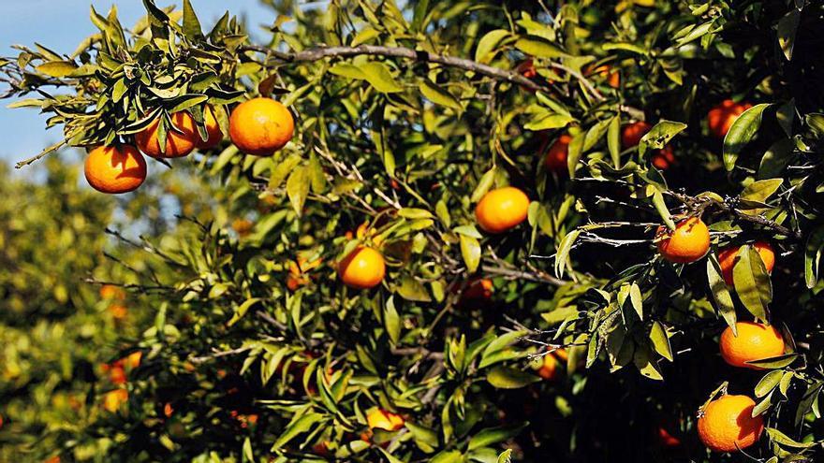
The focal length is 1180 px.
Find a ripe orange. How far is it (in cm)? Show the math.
Pixel: (729, 424)
Edges: (698, 432), (761, 416)
Size in pixels = √((761 − 698)² + (432 − 416)²) = 65 px
Physical size ≈ 6.1 cm
Distance = focal length × physical size / size in pixels = 1180 × 6.1 / 65 = 110.7 cm
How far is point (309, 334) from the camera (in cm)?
152.6
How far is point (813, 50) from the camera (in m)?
1.22
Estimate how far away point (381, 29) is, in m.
1.40
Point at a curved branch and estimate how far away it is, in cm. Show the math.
Pixel: (434, 59)
Edges: (242, 48), (641, 112)
Size in pixels = √((641 − 242)² + (112 − 48)²) = 404 px
Physical size ≈ 45.7 cm
Distance = focal length × physical size / size in pixels = 1180 × 45.7 / 404 = 133.5 cm
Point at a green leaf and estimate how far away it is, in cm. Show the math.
Pixel: (720, 292)
Edges: (710, 253), (736, 335)
Size in pixels = √((736 − 710)² + (335 − 253)²) = 86 px
Physical size ≈ 7.9 cm
Distance = focal length × physical size / size in pixels = 1180 × 7.9 / 86 = 108.4 cm
